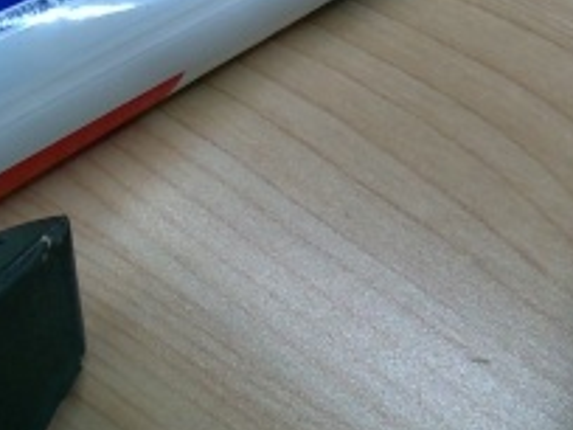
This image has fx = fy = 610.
Estimate the camera's range to the surface at (43,181). Answer in cm. Just the number. Answer: 11.5
What's the camera depth reading for the surface at (49,403), in cm? Just the number. Answer: 8.0
What's the distance from my viewpoint to the surface at (268,217), in cm? Just the number. Answer: 10.9
What depth would a depth sensor at the camera report for the surface at (374,330), in cm? Just the number. Answer: 10.0
Distance of the surface at (268,217) relative to the surface at (349,150), in cm? Just the number. Answer: 2.0
For my depth test, please say which of the surface at (498,394) and the surface at (349,150) is the farther object. Answer: surface at (349,150)
